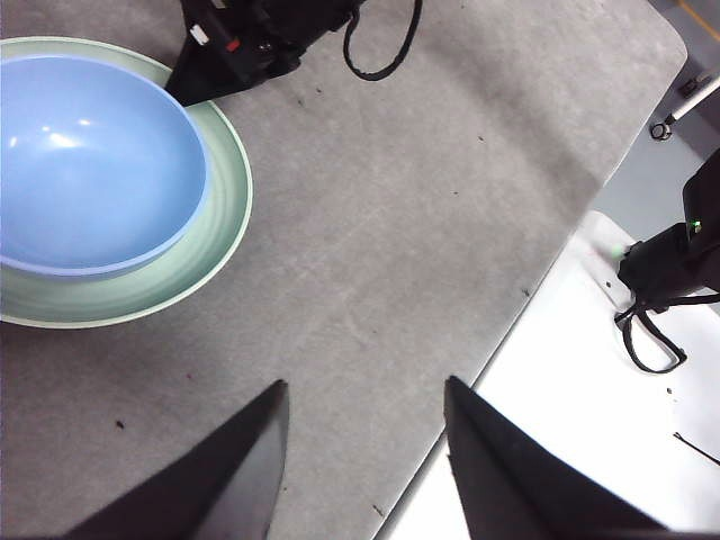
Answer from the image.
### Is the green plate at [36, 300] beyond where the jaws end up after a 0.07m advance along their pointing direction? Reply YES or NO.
YES

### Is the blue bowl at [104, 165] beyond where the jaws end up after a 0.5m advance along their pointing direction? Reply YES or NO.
NO

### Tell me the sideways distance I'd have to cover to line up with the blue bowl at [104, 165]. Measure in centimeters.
Best guess: 16.8cm left.

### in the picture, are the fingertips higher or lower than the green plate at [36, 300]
The fingertips are lower in the picture.

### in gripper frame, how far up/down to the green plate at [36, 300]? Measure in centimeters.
The gripper should go 3.5cm down.

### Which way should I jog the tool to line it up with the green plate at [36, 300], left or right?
From what I can see, left.

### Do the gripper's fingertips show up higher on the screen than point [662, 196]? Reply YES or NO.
NO.

